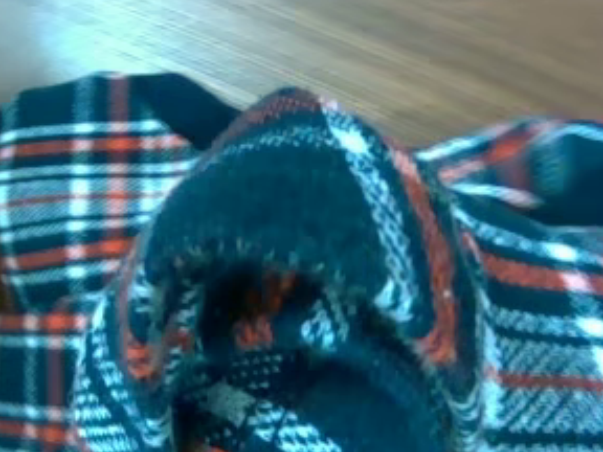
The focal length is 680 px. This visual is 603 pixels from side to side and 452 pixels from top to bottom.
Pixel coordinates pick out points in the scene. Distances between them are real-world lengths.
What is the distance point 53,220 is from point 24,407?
0.072 m

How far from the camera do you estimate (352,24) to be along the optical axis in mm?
278

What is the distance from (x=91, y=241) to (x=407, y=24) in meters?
0.150

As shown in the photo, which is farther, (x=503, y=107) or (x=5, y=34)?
(x=5, y=34)

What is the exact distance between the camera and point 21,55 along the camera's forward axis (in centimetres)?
29.7

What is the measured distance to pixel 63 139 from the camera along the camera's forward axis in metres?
0.267

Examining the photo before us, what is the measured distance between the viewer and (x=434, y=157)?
256 millimetres

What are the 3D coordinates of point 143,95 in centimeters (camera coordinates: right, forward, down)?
(-6.4, 27.2, -5.3)

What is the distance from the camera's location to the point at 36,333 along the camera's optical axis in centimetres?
24.4

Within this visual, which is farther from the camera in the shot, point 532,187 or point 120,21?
point 120,21

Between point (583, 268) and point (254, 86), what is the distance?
13.9 cm

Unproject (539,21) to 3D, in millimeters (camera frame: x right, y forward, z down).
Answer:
(88, 268, -77)

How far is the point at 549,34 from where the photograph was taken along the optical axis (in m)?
0.267

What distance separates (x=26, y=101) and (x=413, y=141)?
159 mm

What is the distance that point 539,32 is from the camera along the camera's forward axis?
0.877 feet

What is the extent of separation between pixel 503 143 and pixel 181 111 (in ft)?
0.399

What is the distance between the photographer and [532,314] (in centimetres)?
22.6

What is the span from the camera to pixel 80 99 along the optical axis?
272 mm

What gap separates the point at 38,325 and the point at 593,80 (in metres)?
0.223

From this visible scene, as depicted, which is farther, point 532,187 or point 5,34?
point 5,34

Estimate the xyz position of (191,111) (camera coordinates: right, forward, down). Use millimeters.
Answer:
(-44, 268, -45)
